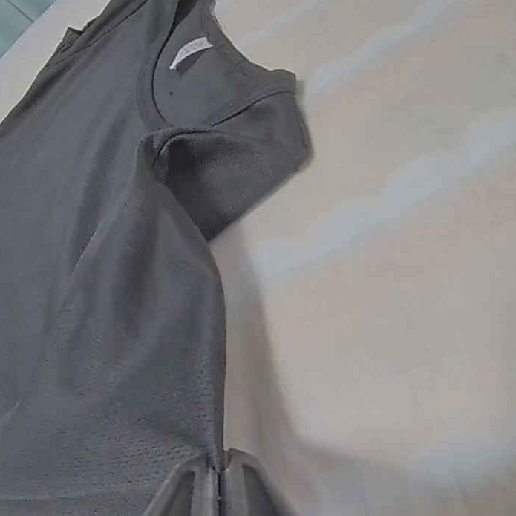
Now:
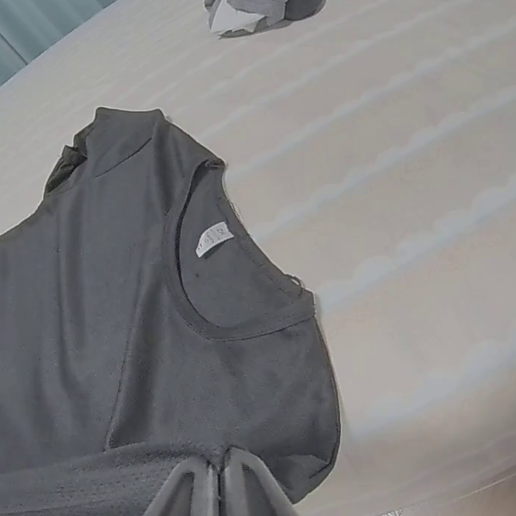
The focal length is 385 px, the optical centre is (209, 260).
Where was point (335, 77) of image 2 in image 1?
out of view
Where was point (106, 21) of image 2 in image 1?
out of view
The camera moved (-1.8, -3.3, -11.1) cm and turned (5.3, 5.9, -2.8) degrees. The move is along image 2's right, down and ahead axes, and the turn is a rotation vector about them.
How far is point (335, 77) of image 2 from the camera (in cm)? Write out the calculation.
In image 1: out of view, so can't triangulate
Depth by eye ≈ 34.1 cm
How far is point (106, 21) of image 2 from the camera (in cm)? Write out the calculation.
In image 1: out of view, so can't triangulate
Depth by eye ≈ 100.2 cm
